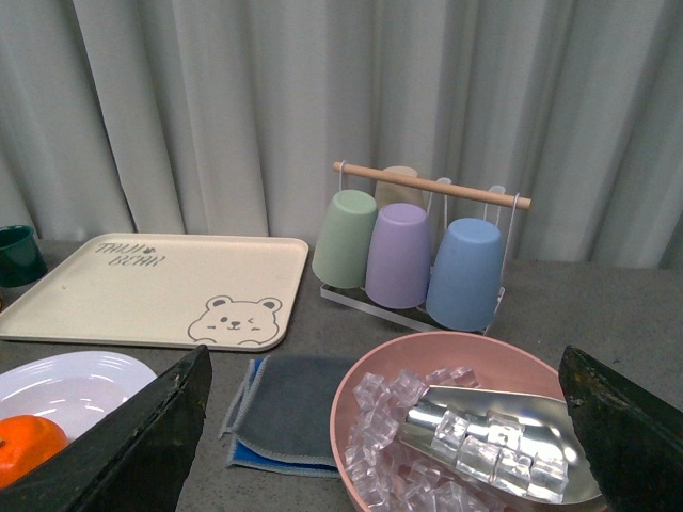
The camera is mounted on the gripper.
If a divider were set up midway between the orange at (29, 437) and the metal scoop at (549, 431), which compartment would the metal scoop at (549, 431) end up in, from the camera's view: right or left? Answer: Right
Suppose someone nudged the metal scoop at (549, 431) closer to the gripper. In the camera's view, would it shift left or right? Answer: Left
